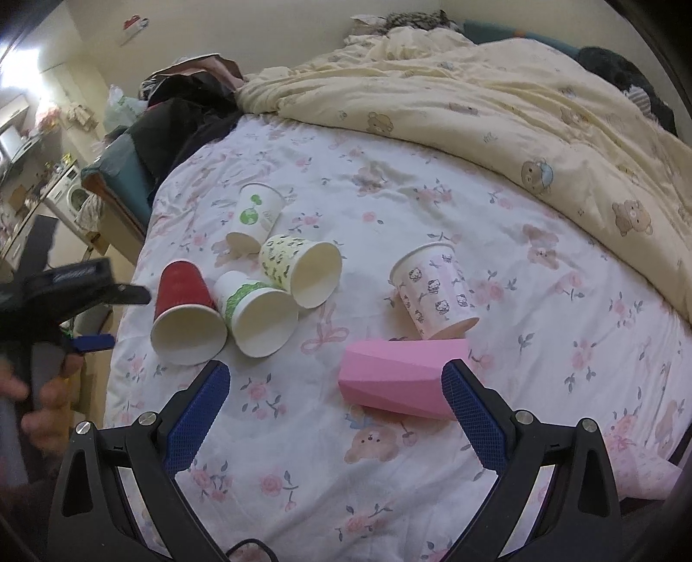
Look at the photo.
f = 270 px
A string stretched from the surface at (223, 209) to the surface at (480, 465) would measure 49.7 cm.
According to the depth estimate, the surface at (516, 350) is 19.4 cm from the camera.
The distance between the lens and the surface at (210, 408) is 9.0 cm.
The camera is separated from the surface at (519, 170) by 26.3 cm.
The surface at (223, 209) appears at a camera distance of 42.6 cm.
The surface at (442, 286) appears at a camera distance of 19.8 cm.
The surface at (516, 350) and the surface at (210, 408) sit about 23.6 cm from each other.
